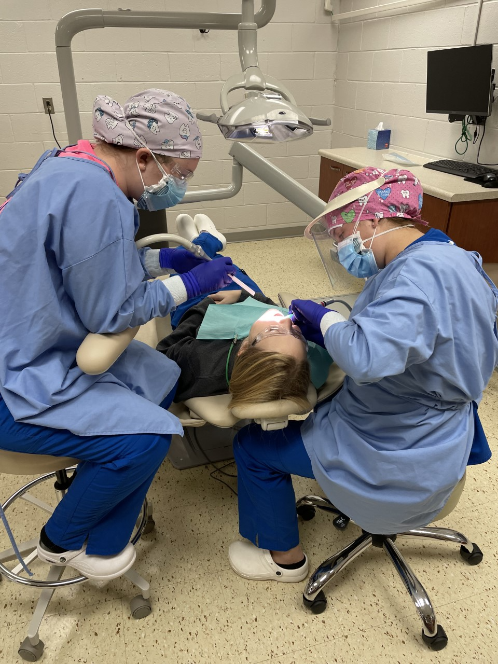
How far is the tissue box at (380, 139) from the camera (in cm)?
377.1
